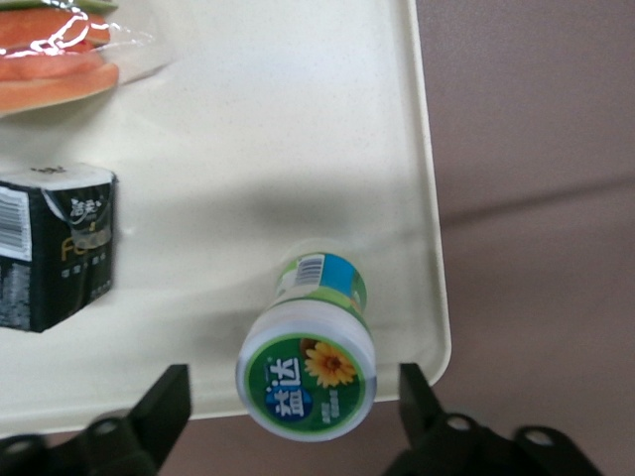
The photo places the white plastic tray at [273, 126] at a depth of 19.7 cm.
